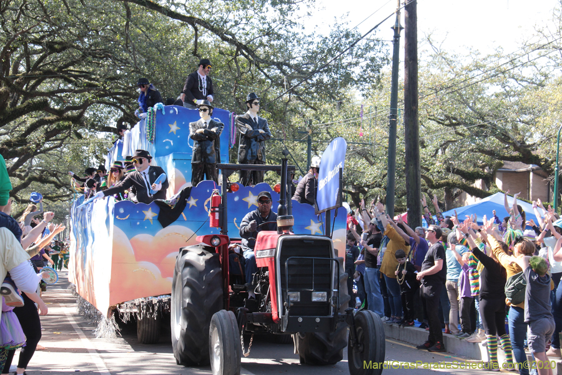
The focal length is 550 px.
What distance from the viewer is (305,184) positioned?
9461 millimetres

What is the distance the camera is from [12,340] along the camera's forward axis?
16.0ft

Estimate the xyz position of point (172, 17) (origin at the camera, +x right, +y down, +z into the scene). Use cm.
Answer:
(-334, -522, 1691)

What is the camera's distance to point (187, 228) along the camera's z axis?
26.8ft

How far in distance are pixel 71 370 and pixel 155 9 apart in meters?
12.5

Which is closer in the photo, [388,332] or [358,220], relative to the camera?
[388,332]

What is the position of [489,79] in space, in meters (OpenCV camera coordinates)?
(11.61, -6.04, 30.70)

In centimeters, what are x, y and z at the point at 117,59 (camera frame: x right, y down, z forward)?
(-485, -381, 1634)

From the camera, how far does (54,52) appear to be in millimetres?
17984

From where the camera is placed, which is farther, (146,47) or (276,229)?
(146,47)

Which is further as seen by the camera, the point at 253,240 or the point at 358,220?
the point at 358,220

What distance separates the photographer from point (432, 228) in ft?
27.9

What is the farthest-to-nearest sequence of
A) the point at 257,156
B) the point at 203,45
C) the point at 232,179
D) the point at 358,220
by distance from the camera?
the point at 232,179 > the point at 203,45 > the point at 358,220 > the point at 257,156

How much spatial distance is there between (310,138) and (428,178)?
11.9 metres

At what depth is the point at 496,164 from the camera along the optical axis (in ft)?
101

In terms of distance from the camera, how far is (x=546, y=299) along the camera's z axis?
5.94 metres

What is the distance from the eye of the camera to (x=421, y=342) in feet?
29.4

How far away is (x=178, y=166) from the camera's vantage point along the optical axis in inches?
401

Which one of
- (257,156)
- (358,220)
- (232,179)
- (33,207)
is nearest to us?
(33,207)

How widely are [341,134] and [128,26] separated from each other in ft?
63.3

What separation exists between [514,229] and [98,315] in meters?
7.07

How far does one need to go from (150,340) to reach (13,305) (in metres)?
3.72

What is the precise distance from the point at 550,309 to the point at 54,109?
63.4 ft
